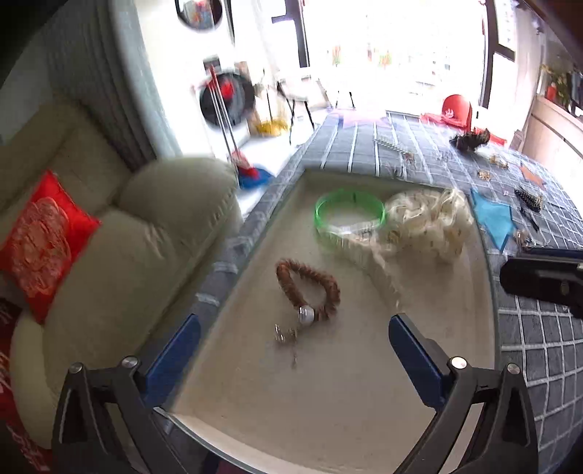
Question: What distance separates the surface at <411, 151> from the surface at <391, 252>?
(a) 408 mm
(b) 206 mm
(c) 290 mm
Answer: c

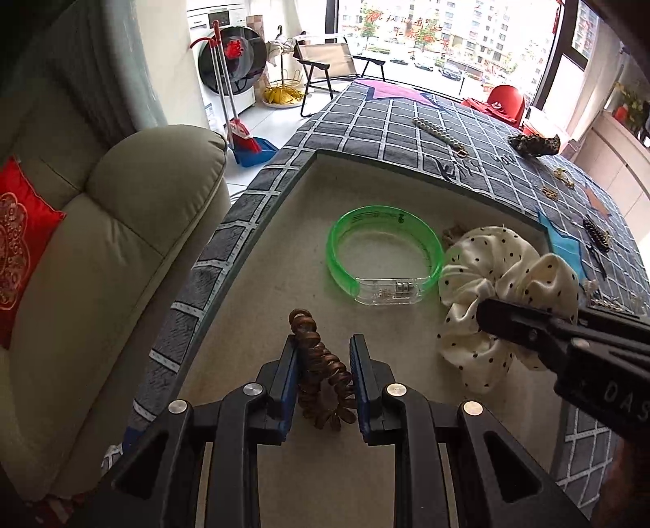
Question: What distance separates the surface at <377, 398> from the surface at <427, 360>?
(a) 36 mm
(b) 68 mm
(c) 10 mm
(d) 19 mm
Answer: b

